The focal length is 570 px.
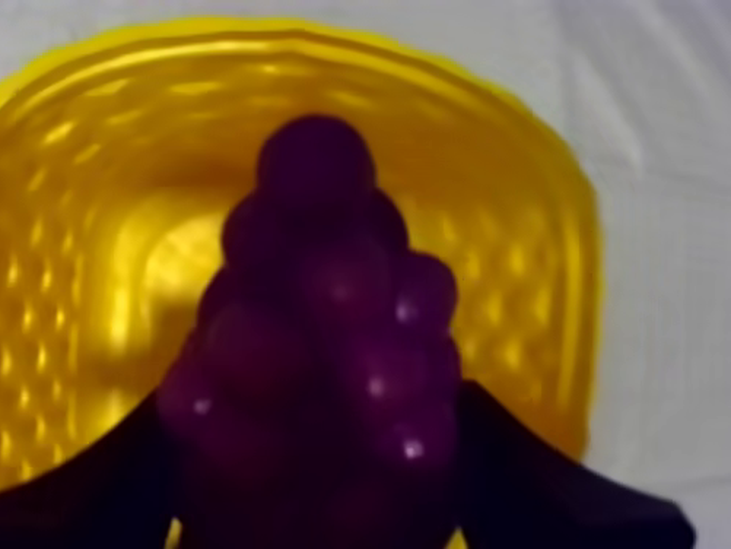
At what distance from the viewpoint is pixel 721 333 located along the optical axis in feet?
0.947

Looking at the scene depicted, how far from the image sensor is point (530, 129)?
15.8 cm

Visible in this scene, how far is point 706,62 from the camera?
0.296m

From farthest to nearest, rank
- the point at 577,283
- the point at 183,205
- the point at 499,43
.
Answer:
the point at 499,43
the point at 183,205
the point at 577,283

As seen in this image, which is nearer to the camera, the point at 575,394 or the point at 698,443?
the point at 575,394

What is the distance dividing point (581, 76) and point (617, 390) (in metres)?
0.167

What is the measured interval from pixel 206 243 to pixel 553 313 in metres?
0.134

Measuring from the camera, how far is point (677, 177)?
0.286m

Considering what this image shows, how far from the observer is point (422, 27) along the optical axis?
26.0 cm

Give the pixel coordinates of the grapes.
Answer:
(321, 263)

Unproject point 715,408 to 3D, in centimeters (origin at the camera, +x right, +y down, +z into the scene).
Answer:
(21.1, 7.9, 28.7)

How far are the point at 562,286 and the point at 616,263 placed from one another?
12.4cm

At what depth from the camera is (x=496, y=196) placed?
187mm

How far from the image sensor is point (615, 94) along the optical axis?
0.280m

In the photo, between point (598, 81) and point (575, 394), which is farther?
point (598, 81)

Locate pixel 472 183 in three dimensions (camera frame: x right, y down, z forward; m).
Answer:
(0.037, -0.031, 0.191)

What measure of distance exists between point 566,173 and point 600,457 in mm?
180

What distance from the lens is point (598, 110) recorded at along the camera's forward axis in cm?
27.7
